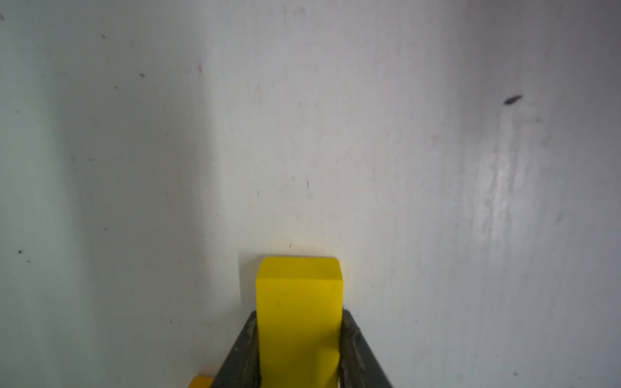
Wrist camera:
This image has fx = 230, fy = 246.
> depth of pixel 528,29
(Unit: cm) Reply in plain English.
Pixel 528,29 is at a depth of 6.7 cm.
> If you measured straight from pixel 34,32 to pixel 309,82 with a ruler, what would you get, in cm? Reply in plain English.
The straight-line distance between pixel 34,32 and pixel 309,82 is 10.4 cm.
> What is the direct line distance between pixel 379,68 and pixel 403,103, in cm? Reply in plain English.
Pixel 403,103 lies at a distance from pixel 379,68 of about 1.3 cm.
